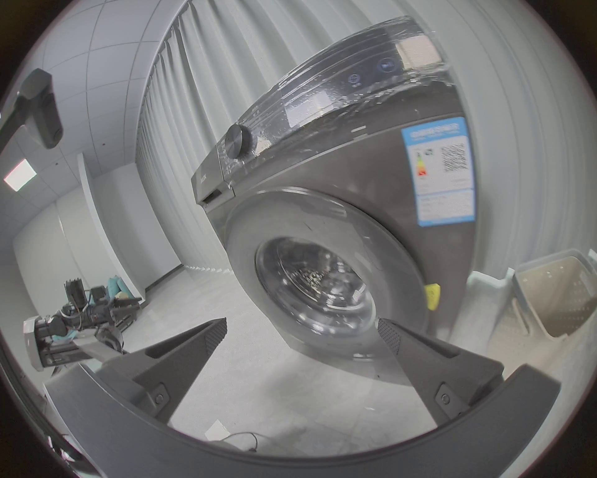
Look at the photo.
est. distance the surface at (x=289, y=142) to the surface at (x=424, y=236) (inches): 8.1
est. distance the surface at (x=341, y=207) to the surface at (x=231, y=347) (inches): 40.6
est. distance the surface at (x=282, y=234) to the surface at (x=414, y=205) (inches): 8.7
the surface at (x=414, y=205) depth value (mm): 155
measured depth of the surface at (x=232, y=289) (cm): 150.8
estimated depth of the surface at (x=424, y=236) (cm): 16.4
